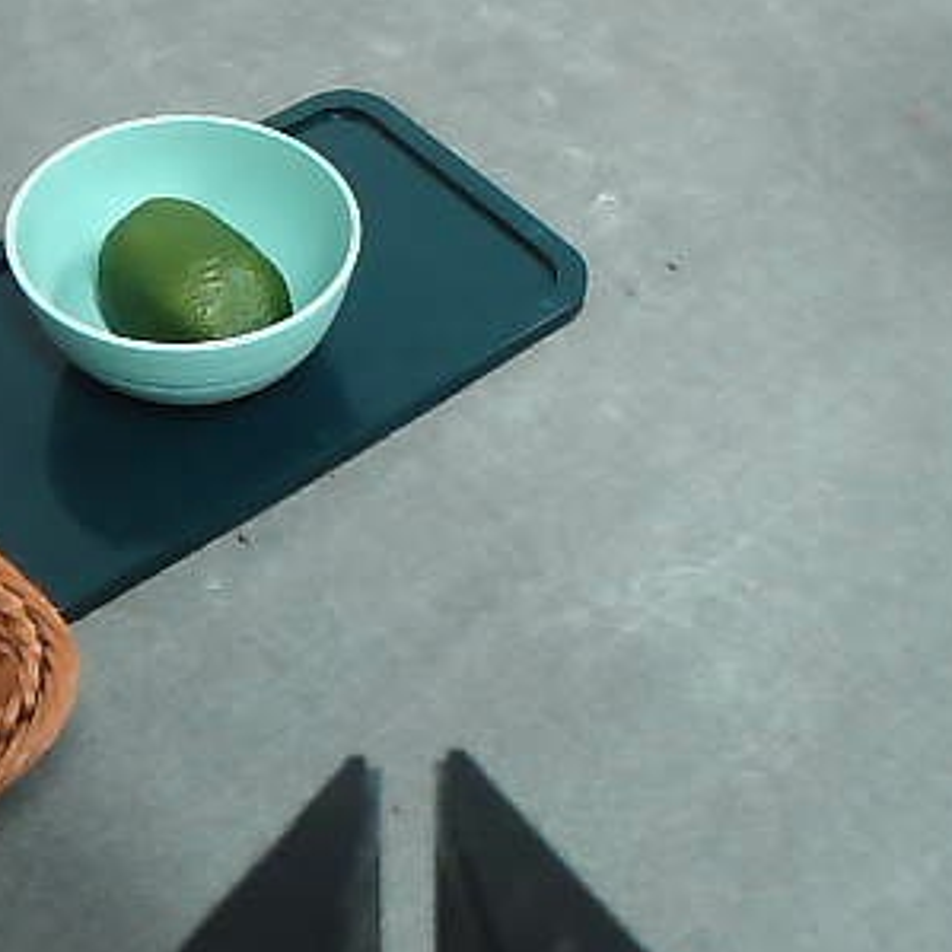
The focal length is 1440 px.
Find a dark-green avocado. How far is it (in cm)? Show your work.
Pixel: (192, 275)
Opposite edges: (97, 270), (278, 270)
Size in pixels = 278 − 97 = 181 px
True size ≈ 6.4 cm
Depth = focal length × true size ÷ size in pixels = 1440 × 6.4 ÷ 181 = 50.9 cm
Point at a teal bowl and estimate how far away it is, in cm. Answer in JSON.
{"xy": [71, 198], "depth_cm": 50.9}
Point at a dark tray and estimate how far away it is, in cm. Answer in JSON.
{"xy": [450, 288], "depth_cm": 55.6}
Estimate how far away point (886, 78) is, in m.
0.663
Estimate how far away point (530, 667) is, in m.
0.454
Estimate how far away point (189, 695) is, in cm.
44.2
